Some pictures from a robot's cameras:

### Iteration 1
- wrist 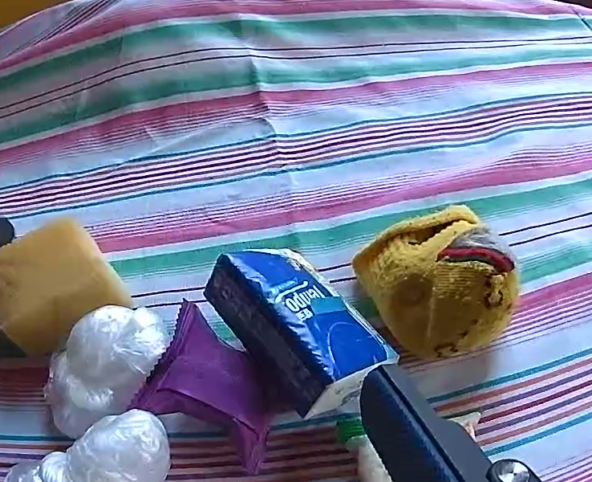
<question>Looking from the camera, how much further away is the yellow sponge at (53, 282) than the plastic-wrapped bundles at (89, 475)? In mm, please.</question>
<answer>Approx. 60 mm.</answer>
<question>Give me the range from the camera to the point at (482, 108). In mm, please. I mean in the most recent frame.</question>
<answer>Approx. 321 mm.</answer>

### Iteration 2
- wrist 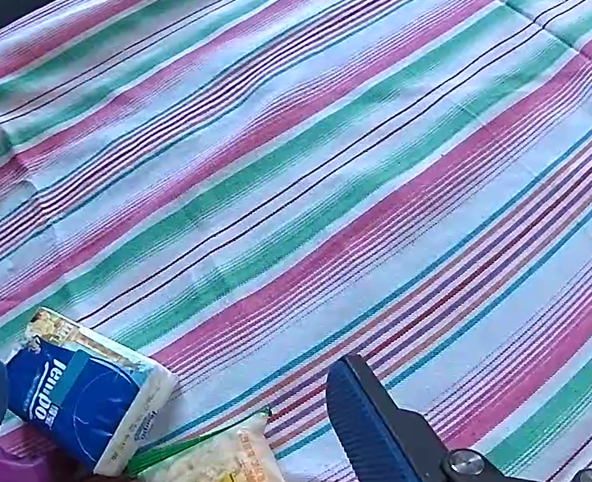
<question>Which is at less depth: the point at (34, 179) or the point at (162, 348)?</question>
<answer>The point at (162, 348).</answer>
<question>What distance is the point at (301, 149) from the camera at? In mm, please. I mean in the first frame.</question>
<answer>Approx. 306 mm.</answer>
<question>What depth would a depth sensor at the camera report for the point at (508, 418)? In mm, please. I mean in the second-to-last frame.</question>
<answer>Approx. 201 mm.</answer>

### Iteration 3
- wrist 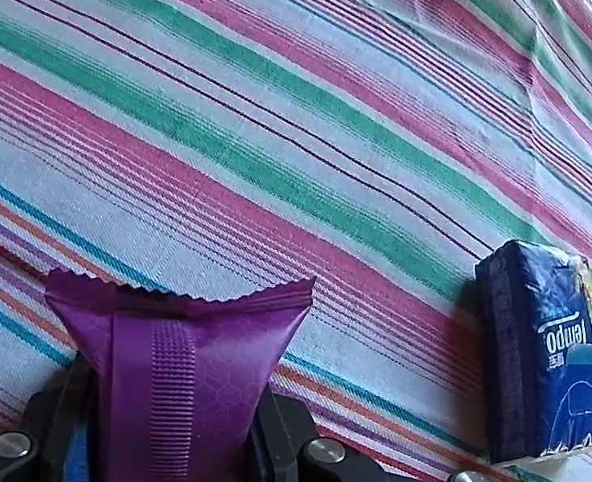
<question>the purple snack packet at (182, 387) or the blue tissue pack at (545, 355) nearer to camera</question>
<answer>The purple snack packet.</answer>
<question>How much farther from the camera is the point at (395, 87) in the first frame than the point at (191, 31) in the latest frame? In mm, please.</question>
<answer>163 mm.</answer>

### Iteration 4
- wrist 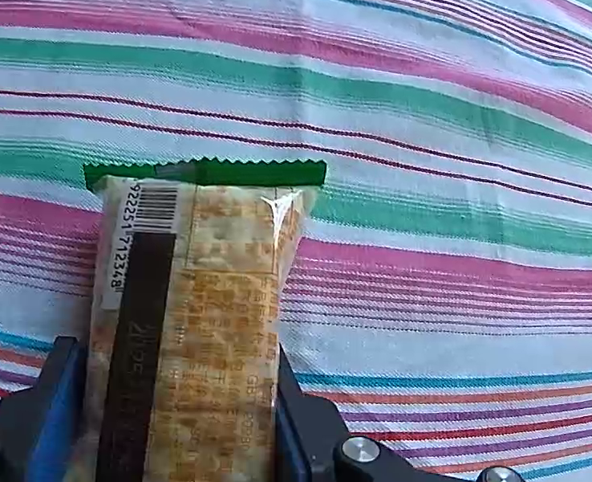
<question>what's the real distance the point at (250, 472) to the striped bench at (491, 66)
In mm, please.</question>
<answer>Approx. 190 mm.</answer>
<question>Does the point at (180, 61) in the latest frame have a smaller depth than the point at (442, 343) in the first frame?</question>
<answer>Yep.</answer>
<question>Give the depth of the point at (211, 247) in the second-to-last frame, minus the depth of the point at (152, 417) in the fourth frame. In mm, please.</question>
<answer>49 mm.</answer>
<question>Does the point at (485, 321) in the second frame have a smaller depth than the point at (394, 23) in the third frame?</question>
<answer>Yep.</answer>
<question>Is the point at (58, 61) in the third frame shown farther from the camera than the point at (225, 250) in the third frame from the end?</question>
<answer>Nope.</answer>
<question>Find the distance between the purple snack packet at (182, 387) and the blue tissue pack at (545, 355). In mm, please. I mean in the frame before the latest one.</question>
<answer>Approx. 117 mm.</answer>
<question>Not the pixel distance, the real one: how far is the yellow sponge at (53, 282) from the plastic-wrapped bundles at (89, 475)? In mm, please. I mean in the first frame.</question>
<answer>Approx. 100 mm.</answer>
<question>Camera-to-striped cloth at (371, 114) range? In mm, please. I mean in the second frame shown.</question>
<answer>Approx. 262 mm.</answer>
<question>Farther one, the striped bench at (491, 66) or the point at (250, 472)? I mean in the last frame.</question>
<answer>The striped bench at (491, 66).</answer>
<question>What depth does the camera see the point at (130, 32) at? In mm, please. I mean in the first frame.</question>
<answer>Approx. 325 mm.</answer>
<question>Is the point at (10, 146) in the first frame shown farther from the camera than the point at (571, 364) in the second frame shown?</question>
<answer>Yep.</answer>
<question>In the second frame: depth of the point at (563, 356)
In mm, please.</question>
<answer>Approx. 179 mm.</answer>
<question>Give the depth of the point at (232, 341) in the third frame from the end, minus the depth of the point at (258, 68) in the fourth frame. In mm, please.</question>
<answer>49 mm.</answer>
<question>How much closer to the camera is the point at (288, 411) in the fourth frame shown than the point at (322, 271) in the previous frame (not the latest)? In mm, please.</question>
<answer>59 mm.</answer>
